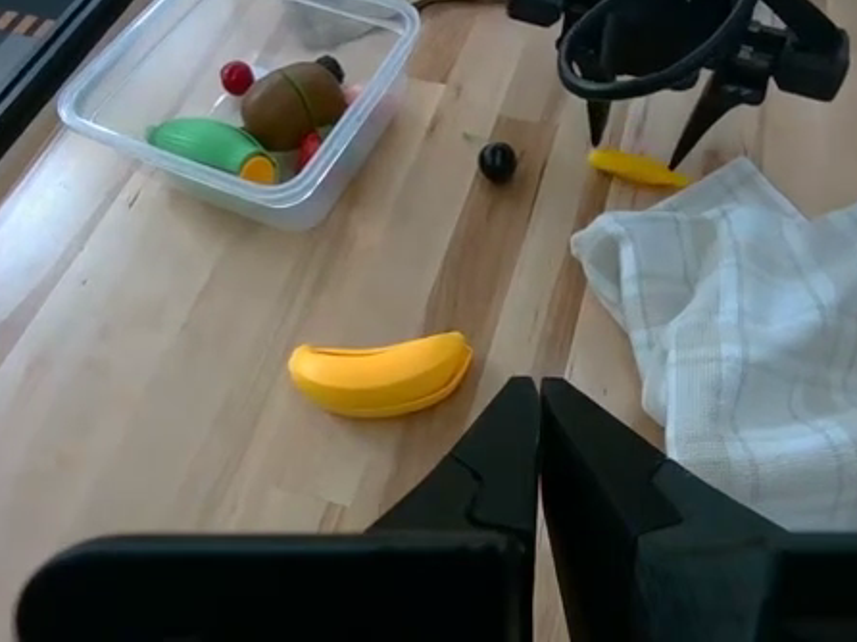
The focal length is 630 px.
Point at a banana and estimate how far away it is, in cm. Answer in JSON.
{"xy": [367, 383], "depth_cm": 31.5}
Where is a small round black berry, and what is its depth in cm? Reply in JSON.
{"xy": [496, 158], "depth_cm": 39.7}
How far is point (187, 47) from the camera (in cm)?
47.0
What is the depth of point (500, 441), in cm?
7.8
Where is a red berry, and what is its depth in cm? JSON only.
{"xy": [237, 72], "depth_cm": 42.4}
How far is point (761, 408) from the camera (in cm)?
26.1
